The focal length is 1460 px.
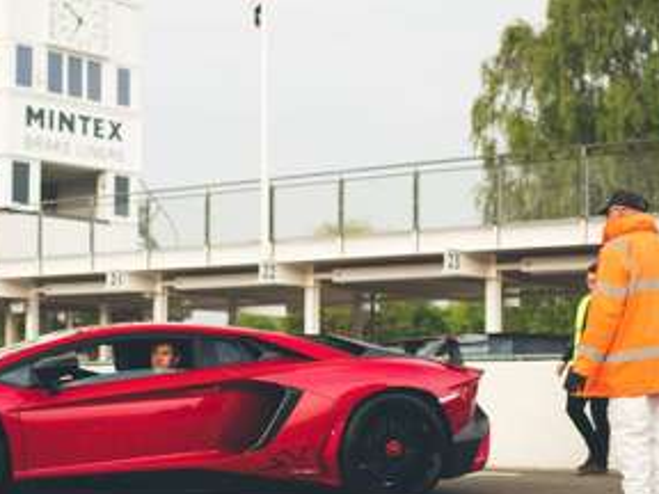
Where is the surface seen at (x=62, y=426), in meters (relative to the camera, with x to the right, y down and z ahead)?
(-1.59, 1.07, 8.69)

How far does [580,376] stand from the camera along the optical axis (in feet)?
25.5

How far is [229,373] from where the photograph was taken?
9.18m

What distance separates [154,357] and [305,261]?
22.6m

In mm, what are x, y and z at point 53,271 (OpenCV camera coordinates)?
(-7083, 617, 37407)

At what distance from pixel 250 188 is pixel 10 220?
11.7 meters

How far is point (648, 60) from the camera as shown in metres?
45.8

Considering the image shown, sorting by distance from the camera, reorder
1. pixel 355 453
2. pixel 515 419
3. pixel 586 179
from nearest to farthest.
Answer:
pixel 355 453, pixel 515 419, pixel 586 179

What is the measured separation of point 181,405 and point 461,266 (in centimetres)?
2074

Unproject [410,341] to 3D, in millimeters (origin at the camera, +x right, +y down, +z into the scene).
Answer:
(951, 1112, 17125)

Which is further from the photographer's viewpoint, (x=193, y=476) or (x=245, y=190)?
(x=245, y=190)

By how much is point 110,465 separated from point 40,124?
39225 mm

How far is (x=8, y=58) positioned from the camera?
46.3 meters

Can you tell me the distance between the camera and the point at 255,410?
362 inches

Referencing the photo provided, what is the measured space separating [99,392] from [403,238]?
2133 centimetres

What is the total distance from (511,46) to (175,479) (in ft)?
133

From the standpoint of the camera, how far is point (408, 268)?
31516 mm

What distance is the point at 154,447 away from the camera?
8.84 meters

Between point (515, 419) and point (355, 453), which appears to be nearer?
point (355, 453)

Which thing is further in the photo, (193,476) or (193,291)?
(193,291)

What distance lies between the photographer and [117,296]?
41.6 meters

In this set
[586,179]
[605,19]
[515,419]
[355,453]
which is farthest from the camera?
[605,19]

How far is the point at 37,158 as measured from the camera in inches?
1830
